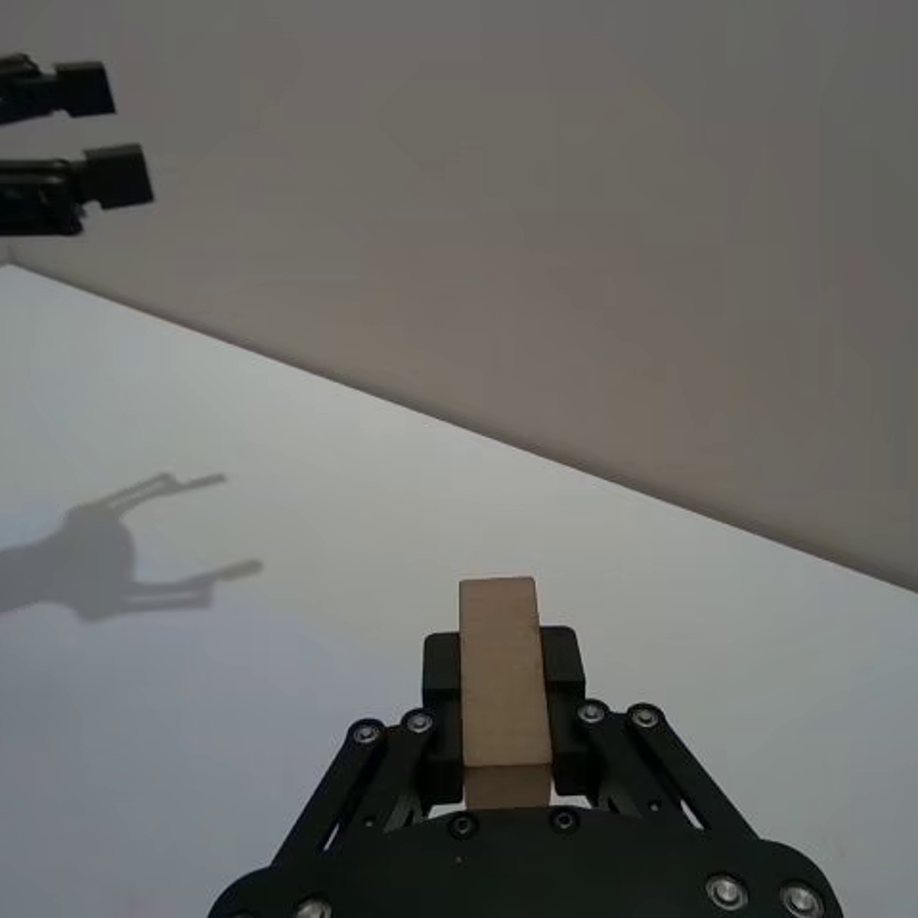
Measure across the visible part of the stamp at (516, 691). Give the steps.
Actual span ≈ 1.7 cm
Edge pixels: (460, 694), (548, 690)
Span in pixels = √((548 - 460)² + (694 - 690)²) = 88 px
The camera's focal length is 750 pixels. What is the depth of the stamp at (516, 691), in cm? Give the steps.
Depth = focal length · actual span / span in pixels = 750 · 1.7 / 88 = 14.5 cm
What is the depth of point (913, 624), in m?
0.383
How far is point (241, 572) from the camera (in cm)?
38.4
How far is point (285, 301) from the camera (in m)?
0.555
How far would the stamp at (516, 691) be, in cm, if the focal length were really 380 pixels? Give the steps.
Depth = focal length · actual span / span in pixels = 380 · 1.7 / 88 = 7.3 cm
